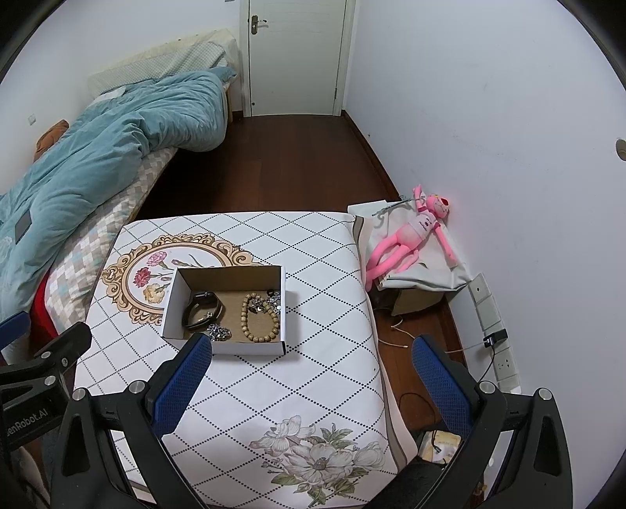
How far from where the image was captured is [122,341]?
32.2 centimetres

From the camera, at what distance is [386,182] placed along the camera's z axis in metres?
1.28

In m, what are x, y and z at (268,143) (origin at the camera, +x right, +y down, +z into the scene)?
(-0.311, -0.894, 1.578)

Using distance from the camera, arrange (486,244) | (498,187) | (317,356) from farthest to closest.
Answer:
(486,244), (498,187), (317,356)

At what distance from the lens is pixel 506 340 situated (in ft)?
1.63

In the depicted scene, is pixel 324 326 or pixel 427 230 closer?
pixel 324 326

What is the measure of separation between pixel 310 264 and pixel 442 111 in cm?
78.2

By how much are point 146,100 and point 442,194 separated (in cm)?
147.3

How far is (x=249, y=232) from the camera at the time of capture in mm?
482

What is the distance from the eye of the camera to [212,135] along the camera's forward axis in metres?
1.04

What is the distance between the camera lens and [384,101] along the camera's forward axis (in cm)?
112.6

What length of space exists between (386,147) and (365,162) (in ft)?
0.91

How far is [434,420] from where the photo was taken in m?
0.63

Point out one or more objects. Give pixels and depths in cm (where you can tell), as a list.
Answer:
- white cardboard box (227, 347): 30.6 cm
- wooden bead bracelet (261, 319)
- black watch (202, 309): 37.5 cm
- pink plush toy (415, 239): 78.9 cm
- patterned table (321, 372): 33.5 cm

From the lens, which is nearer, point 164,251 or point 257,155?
point 164,251

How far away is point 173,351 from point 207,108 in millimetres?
1208

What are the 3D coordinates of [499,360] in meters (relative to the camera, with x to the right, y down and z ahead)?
(0.559, 0.278, 0.514)

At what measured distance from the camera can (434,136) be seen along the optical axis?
0.76 metres
